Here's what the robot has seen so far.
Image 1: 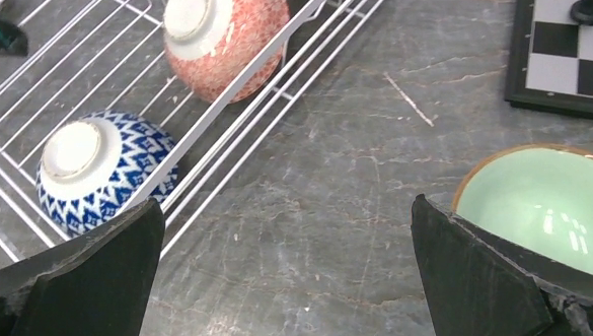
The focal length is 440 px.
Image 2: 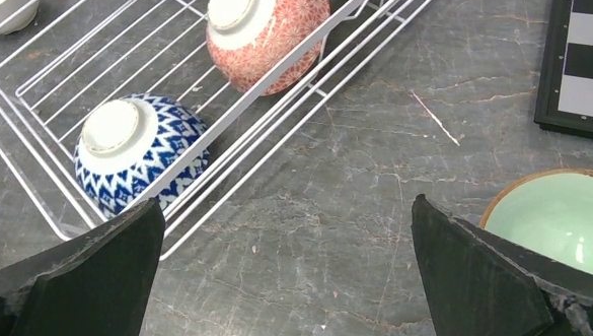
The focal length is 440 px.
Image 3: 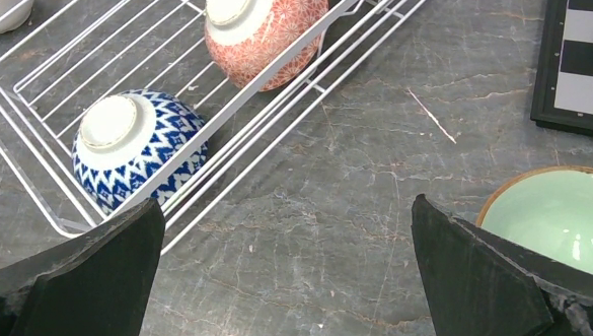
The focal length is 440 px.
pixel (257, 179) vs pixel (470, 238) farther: Pixel (257, 179)
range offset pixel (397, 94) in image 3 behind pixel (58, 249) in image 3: 11.5 in
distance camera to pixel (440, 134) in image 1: 14.3 in
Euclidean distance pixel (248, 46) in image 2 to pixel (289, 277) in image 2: 6.9 in
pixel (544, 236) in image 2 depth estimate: 11.1 in
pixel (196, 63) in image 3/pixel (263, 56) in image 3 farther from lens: Pixel (196, 63) in image 3
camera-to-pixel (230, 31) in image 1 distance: 12.7 in
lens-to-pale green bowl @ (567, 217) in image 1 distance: 11.1 in
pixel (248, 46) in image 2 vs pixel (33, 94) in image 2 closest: Pixel (248, 46) in image 2
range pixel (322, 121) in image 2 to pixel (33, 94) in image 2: 13.0 in
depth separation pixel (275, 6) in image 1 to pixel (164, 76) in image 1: 4.0 in
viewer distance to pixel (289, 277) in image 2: 13.1 in
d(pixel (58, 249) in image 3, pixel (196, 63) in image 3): 14.9 in
